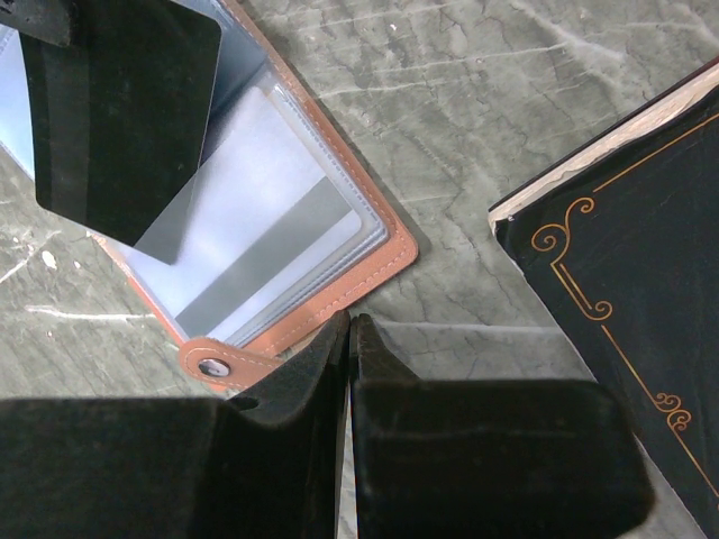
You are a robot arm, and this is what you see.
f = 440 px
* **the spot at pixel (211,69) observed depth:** 0.12 m.
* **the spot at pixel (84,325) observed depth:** 0.19 m.
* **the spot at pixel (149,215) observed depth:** 0.15 m.
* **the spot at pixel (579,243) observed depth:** 0.11 m.
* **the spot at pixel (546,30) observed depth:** 0.11 m.
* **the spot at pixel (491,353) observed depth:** 0.14 m.
